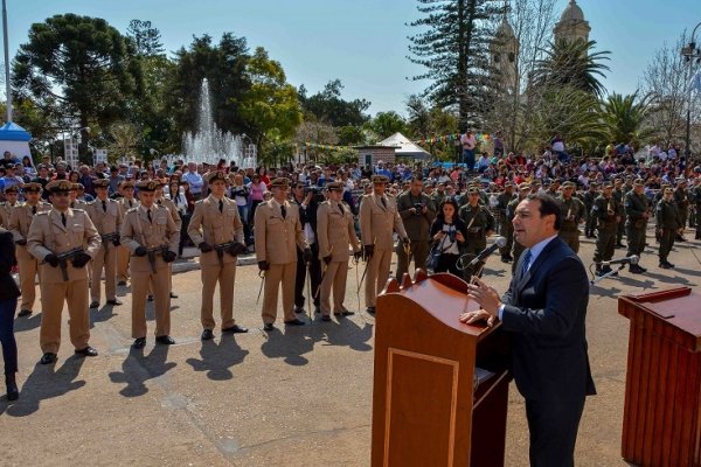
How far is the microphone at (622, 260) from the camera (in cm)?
513.7
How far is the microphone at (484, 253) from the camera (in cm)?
393.9
